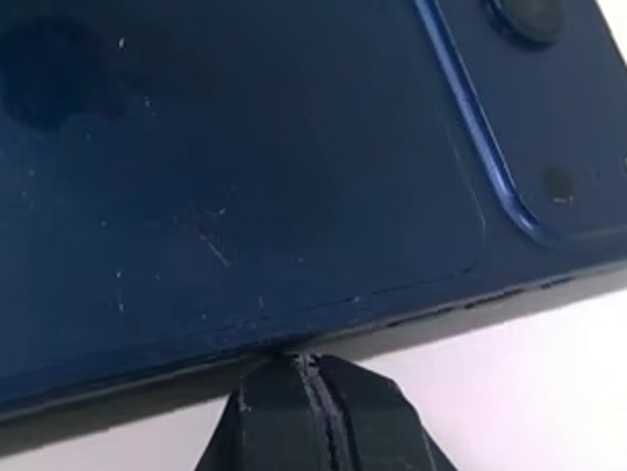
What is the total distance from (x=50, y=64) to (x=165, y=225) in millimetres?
25

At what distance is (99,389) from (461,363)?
61 mm

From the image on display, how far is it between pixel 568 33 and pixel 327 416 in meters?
0.105

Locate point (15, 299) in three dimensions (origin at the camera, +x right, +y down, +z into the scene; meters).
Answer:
(-0.032, 0.007, 0.084)

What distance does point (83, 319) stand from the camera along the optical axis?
8.7 cm

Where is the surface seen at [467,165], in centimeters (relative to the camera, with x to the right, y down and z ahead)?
(2.3, -1.0, 12.6)

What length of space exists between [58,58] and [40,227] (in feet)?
0.080

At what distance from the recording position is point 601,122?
0.146 meters

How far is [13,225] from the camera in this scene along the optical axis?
0.086 meters

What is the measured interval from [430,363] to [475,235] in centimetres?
2.0

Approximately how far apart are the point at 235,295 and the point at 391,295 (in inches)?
0.96

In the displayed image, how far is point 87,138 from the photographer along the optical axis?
96 millimetres

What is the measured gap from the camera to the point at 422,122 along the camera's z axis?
125mm

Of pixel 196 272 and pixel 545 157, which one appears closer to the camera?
pixel 196 272

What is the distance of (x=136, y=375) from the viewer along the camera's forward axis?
8.9 cm

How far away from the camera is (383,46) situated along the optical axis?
134 millimetres

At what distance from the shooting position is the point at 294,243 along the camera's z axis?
0.103 m

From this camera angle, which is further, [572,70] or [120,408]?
[572,70]

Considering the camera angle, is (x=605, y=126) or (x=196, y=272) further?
(x=605, y=126)

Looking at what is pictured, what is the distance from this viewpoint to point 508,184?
0.128m

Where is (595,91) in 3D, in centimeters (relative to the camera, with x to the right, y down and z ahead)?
(4.8, -2.4, 14.9)
